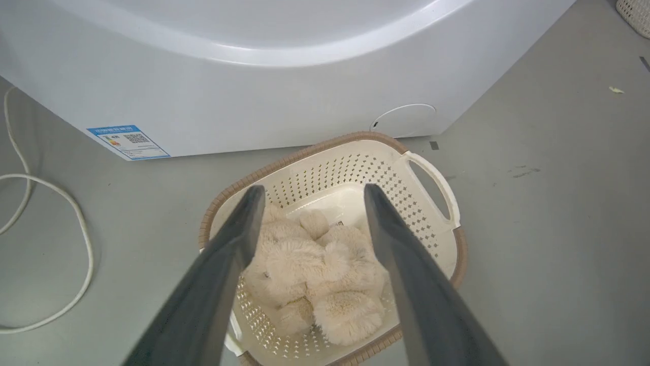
(1) what is distance of the spot at pixel [228, 163] to the camera
Reply in plain English.
Solution: The depth is 48.6 centimetres.
(2) depth check: the basket at [405, 193] vs the plush laundry at [314, 269], which is farther
Reply in plain English.
Solution: My answer is the basket.
(3) In this picture, how far from the camera is the spot at pixel [311, 68]? Reply in plain English.
Solution: The camera is 29.2 centimetres from the spot at pixel [311, 68].
(4) The spot at pixel [291, 185] is how far from the camera? Reply in plain English.
Solution: 39.3 centimetres or so.
(5) Given 22 centimetres, is the spot at pixel [350, 148] nearer the camera than that? Write 1 for yes and 0 for no.
Solution: 0
(6) the depth at the spot at pixel [548, 113]? Reply in plain English.
Solution: Somewhere near 59.0 centimetres.
(7) camera to the spot at pixel [322, 286] distance pls
Reply in plain English.
Solution: The depth is 31.5 centimetres.
(8) depth from camera for the spot at pixel [85, 174]
Reply in plain English.
Solution: The camera is 46.6 centimetres from the spot at pixel [85, 174].
